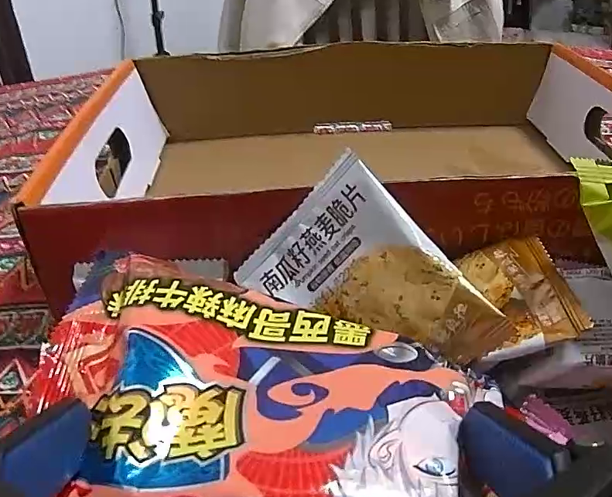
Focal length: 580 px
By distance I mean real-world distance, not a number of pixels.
The distance of the spot at (300, 294) from the spot at (531, 97) is about 12.5 inches.
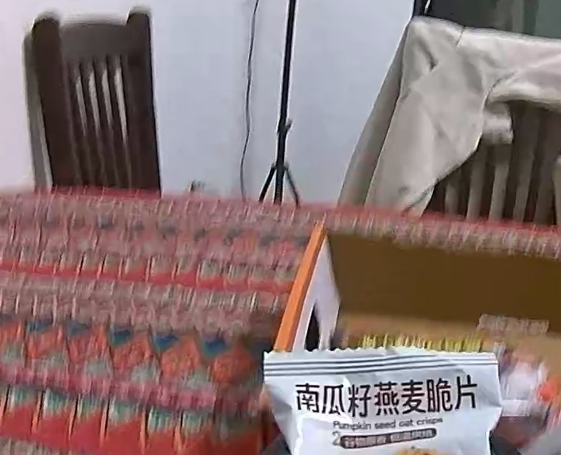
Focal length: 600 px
The distance of the spot at (138, 117) from the spot at (130, 252) is about 25.2 inches.
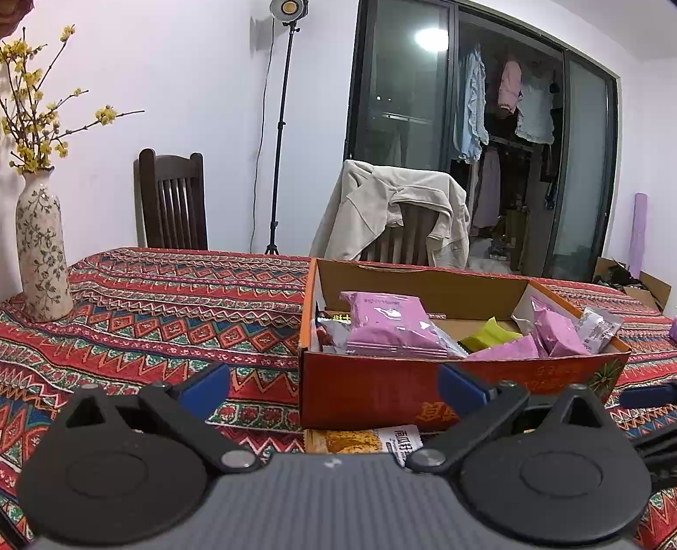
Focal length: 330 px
The distance of the spot at (376, 427) from the spot at (513, 124) is about 131.9 inches.
